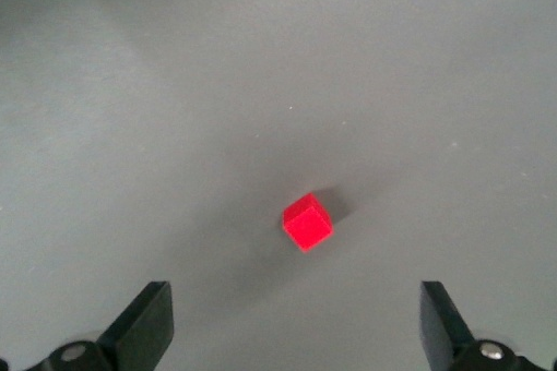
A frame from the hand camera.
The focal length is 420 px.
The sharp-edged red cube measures 4.3 cm across.
